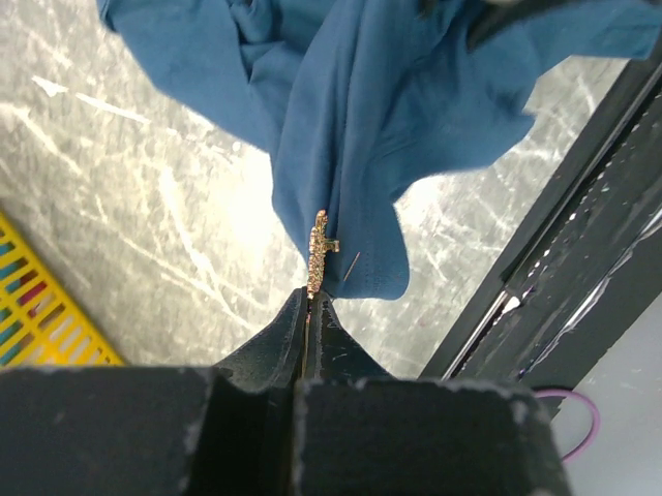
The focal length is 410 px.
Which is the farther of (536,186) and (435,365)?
(435,365)

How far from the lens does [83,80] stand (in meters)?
0.330

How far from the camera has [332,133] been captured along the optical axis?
186 mm

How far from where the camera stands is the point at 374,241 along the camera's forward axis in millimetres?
166

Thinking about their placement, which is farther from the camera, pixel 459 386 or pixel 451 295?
pixel 451 295

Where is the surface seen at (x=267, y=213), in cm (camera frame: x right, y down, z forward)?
(-5.7, -3.4, 37.0)

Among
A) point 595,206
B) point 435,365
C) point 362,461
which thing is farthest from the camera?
point 435,365

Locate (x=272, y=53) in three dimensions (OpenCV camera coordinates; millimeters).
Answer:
(-39, -135, 275)

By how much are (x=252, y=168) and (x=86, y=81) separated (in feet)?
0.499

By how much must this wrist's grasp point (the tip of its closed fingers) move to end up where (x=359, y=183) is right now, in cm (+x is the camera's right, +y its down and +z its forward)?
(1.9, -4.8, 3.1)

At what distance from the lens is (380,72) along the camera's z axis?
0.178m

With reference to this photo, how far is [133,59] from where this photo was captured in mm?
319

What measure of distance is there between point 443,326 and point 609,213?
0.179 metres

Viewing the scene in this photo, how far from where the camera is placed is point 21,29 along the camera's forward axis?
12.46 inches

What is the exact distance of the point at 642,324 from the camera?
387mm

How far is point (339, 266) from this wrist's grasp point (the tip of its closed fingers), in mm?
18

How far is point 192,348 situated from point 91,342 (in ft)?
0.342

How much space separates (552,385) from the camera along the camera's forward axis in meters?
0.429

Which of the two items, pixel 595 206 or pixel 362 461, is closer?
pixel 362 461

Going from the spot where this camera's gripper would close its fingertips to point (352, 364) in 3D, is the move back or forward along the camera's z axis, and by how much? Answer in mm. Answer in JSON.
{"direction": "back", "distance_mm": 69}

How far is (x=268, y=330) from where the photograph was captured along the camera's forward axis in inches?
3.97

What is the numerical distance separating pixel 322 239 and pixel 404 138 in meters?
0.084

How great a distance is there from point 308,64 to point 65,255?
34.1 centimetres

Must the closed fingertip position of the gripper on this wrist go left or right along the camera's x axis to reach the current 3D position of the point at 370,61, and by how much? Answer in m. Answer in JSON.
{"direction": "right", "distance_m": 0.024}

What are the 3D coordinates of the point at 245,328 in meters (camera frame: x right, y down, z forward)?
(-0.090, 0.083, 0.432)

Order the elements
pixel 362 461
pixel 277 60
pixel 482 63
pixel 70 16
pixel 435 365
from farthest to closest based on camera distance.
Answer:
1. pixel 435 365
2. pixel 70 16
3. pixel 277 60
4. pixel 482 63
5. pixel 362 461

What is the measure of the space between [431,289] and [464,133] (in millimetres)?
220
